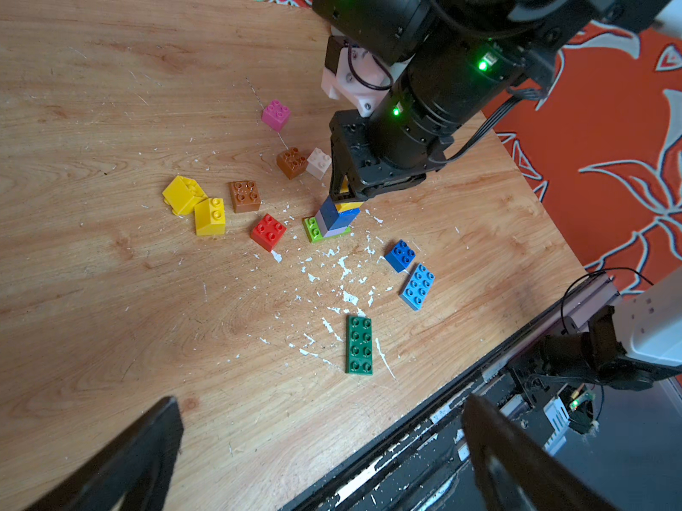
In camera coordinates, the spot at (340, 143) has a depth of 27 centimetres.
The spot at (565, 275) is at a depth of 61 centimetres.
Looking through the camera, the spot at (402, 372) is about 38 centimetres away.
The distance separating the spot at (40, 124) and the spot at (340, 143) is roughly 34 centimetres.
